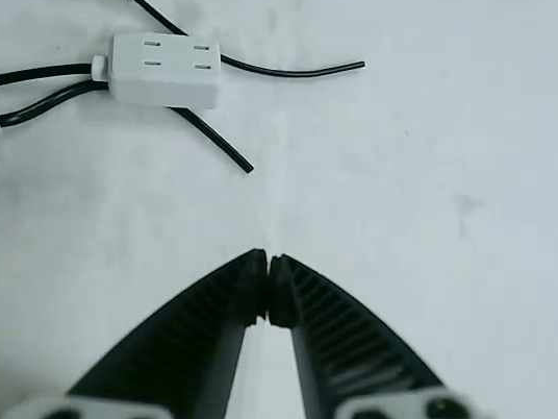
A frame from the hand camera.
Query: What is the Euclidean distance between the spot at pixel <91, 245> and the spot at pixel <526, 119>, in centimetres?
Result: approximately 25.9 centimeters
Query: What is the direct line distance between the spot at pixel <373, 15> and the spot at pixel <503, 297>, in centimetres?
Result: approximately 18.3 centimeters
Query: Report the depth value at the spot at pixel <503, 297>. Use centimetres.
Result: approximately 28.0 centimeters
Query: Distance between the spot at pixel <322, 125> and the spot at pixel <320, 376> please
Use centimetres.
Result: approximately 18.2 centimeters
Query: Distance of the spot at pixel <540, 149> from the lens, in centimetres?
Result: approximately 28.9 centimeters
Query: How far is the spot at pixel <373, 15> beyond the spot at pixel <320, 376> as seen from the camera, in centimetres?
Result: approximately 17.4 centimeters
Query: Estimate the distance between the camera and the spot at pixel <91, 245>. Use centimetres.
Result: approximately 22.3 centimeters
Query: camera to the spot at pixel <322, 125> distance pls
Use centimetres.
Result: approximately 25.3 centimeters
